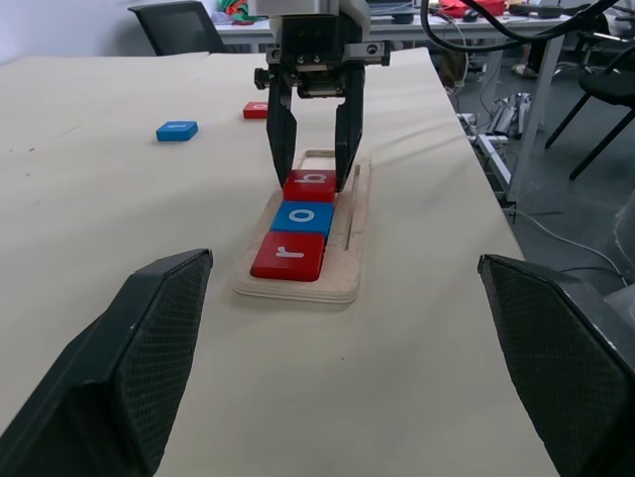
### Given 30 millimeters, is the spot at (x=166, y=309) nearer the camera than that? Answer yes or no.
no

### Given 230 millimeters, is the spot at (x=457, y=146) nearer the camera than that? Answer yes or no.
no

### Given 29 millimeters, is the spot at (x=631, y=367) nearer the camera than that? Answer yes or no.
no

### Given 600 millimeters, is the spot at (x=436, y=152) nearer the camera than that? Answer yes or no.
yes

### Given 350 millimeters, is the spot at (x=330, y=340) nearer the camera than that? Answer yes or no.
yes

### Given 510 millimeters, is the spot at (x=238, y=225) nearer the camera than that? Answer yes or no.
yes

